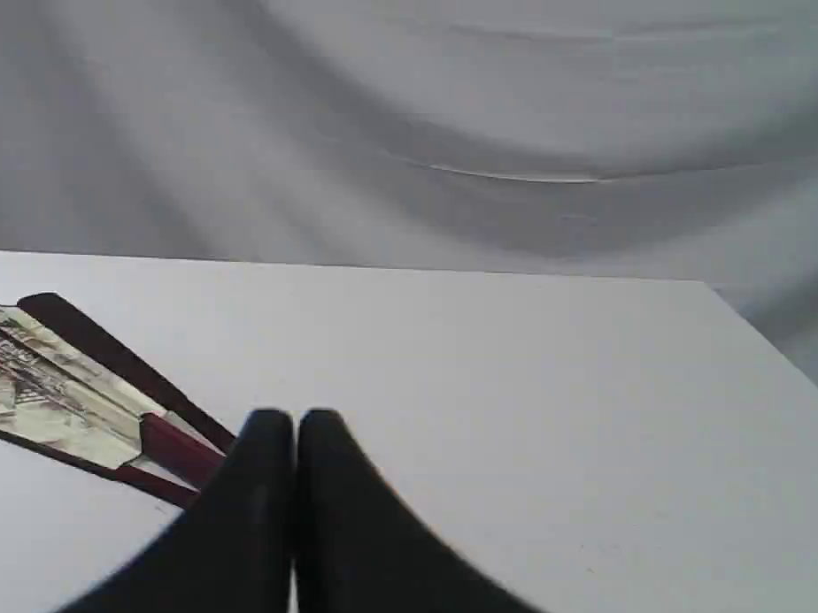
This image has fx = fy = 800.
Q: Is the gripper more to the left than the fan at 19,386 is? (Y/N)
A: N.
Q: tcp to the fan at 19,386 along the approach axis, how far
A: Roughly 0.342 meters.
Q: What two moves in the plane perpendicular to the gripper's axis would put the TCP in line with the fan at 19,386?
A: Left: 0.166 meters, down: 0.164 meters.
